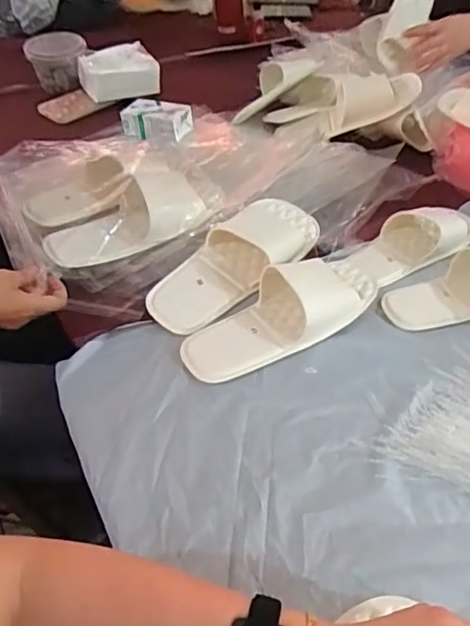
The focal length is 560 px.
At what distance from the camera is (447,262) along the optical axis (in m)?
0.774

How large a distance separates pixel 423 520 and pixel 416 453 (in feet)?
0.228

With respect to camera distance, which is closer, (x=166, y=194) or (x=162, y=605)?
(x=162, y=605)

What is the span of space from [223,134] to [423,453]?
0.690 metres

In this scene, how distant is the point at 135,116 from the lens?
106.0cm

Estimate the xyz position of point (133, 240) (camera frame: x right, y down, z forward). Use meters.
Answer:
(-0.138, -0.098, 0.814)

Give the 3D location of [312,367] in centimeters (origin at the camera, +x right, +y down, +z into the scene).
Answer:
(9.3, 6.6, 65.6)

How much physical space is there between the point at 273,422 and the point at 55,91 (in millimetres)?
906

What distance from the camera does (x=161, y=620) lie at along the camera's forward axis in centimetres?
34.6

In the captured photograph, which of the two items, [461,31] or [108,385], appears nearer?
[108,385]

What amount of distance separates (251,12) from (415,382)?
3.817ft

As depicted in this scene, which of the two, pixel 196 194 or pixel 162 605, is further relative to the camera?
pixel 196 194

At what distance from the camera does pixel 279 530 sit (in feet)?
1.676

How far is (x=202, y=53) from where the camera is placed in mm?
1316

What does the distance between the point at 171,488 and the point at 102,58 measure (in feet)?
2.913

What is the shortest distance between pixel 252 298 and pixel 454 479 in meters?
0.348

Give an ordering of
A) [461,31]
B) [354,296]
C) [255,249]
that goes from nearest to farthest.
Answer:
[354,296] < [255,249] < [461,31]

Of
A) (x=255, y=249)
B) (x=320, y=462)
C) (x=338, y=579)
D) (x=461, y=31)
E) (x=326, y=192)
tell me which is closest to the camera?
(x=338, y=579)

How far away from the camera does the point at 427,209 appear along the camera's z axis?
848 millimetres

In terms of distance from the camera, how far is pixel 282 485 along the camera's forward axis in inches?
21.50

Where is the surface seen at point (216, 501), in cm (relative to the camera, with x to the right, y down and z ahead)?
(-1.7, 18.6, 53.9)

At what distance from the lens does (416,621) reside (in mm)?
351

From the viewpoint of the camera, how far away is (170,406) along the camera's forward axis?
0.625 metres
